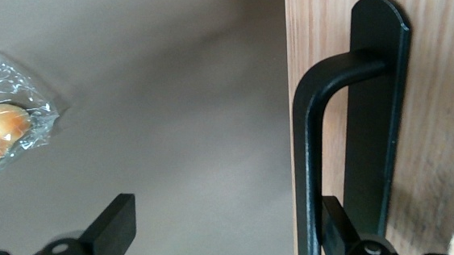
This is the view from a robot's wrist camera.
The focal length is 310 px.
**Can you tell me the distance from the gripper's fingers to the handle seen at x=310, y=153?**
58 mm.

